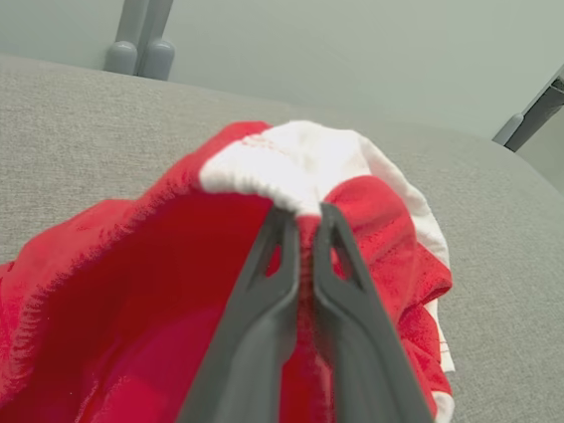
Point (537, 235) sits 45.4cm from the camera.
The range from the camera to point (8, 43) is 55.9cm.
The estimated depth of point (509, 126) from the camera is 117.6cm.
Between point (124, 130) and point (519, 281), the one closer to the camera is point (124, 130).
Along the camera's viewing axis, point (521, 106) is 114.2cm out.
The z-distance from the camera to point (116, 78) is 36.7cm.
